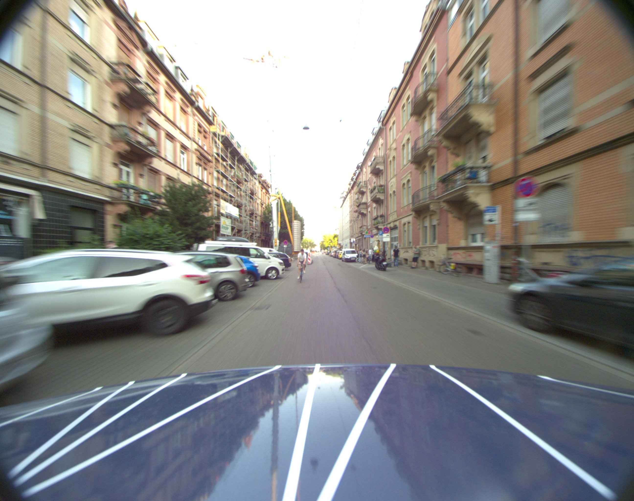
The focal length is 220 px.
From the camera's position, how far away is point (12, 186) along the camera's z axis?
8.92 metres

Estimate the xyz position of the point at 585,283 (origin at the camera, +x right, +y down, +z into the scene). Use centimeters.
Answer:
(387, 45, 323)

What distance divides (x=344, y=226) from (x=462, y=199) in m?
56.6

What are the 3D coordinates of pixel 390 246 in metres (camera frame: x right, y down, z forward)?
(7.88, -0.68, 24.42)

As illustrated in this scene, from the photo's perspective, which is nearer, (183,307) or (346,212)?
(183,307)

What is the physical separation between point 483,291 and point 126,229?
1760 cm

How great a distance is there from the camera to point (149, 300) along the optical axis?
3934 mm

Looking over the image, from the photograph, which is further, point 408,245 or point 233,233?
point 233,233

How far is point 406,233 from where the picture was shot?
1944cm

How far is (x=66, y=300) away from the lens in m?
3.41

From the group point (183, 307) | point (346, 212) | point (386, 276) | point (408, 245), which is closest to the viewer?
point (183, 307)

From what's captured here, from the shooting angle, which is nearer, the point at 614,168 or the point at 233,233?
the point at 614,168

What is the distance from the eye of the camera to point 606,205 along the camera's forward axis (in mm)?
5960

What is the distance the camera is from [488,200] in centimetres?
966

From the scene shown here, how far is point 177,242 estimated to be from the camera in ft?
49.4

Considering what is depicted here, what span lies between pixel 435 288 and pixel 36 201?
682 inches

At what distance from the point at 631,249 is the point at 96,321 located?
1138 centimetres

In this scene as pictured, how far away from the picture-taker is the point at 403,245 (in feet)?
66.7

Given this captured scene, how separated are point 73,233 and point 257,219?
33.8 meters

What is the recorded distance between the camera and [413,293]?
8248 millimetres

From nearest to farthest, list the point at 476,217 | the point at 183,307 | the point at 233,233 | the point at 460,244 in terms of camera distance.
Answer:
1. the point at 183,307
2. the point at 476,217
3. the point at 460,244
4. the point at 233,233

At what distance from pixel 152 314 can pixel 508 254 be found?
11.7 meters

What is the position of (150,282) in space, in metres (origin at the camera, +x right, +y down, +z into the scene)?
(-3.05, 0.53, 4.04)
